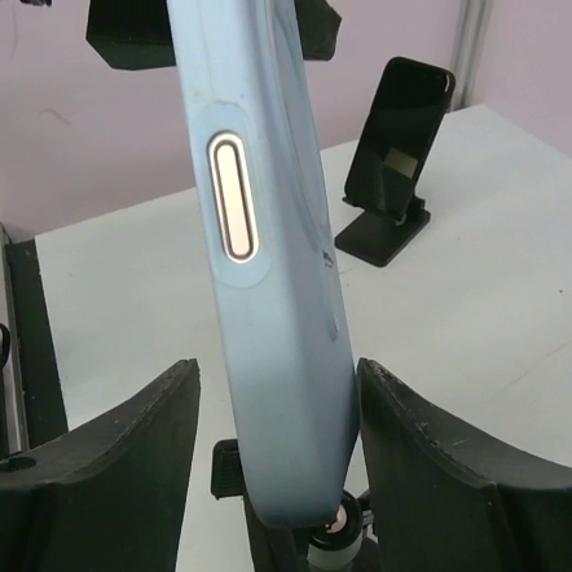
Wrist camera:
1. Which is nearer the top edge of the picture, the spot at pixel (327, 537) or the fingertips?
The fingertips
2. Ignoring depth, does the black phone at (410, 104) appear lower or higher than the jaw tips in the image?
Higher
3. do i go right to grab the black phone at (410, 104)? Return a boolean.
True
